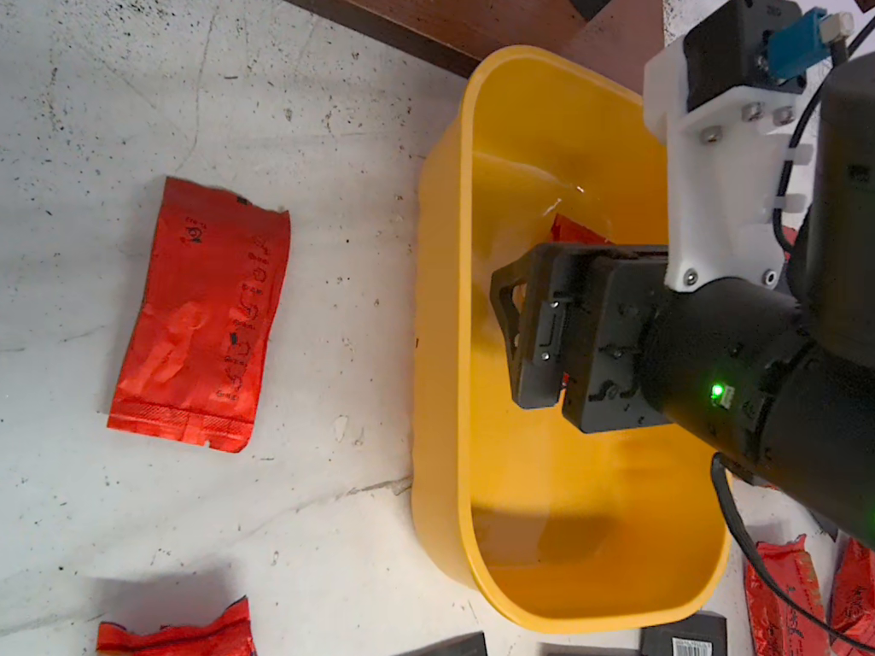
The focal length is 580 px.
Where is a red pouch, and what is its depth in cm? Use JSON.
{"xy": [190, 374], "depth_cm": 23.2}
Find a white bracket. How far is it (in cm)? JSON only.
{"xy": [726, 143], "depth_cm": 20.8}
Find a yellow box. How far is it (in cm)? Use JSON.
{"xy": [577, 524], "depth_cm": 32.4}
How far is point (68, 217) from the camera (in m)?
0.228
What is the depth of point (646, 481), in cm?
32.7
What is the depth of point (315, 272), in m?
0.273
